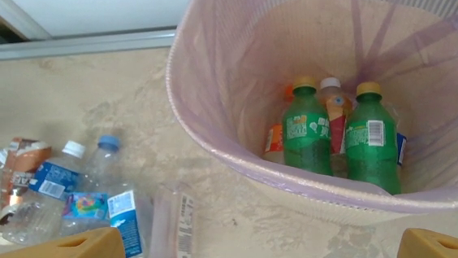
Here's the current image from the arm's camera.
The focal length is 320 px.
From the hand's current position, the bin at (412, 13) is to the right.
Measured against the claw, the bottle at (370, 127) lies right.
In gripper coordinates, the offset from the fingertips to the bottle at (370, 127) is 128 millimeters right, 96 millimeters down and 267 millimeters forward.
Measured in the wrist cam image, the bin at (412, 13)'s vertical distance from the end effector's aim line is 29 millimeters up.
